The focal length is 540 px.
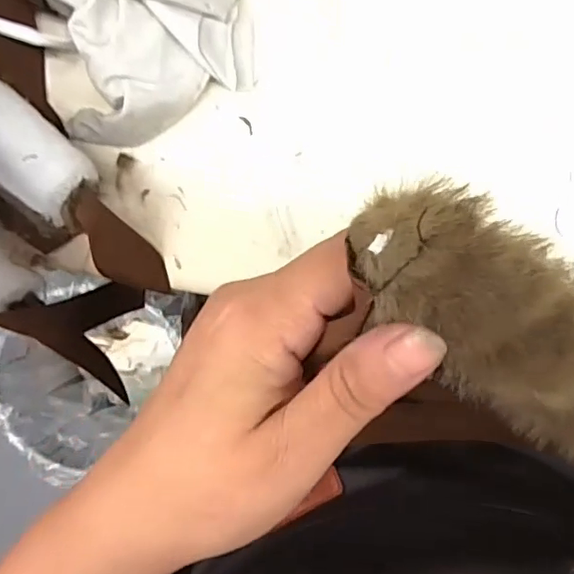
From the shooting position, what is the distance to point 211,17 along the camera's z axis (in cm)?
26.3

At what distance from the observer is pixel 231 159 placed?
11.08 inches

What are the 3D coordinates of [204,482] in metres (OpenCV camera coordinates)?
(-0.021, 0.055, 0.152)

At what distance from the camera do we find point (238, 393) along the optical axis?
0.497ft

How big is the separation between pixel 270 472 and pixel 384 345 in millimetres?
48

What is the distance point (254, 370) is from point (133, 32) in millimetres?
178

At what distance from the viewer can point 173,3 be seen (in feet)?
0.83

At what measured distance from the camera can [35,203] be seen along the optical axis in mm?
256

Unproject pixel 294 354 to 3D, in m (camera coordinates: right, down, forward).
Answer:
(0.003, 0.020, 0.160)

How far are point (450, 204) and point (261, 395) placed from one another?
0.241 ft

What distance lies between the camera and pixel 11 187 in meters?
0.26

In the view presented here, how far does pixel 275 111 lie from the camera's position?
0.907 ft

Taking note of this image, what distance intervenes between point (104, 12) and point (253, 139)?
78mm

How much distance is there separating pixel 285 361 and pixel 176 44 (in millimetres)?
175

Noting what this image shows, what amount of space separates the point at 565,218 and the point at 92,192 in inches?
8.89

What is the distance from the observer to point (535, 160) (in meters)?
0.27

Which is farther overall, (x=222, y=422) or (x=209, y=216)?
(x=209, y=216)

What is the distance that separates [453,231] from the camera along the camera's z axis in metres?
0.13

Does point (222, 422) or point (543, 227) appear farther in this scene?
point (543, 227)

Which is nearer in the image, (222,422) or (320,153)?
(222,422)

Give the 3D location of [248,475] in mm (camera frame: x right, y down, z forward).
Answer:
(-10, 53, 149)
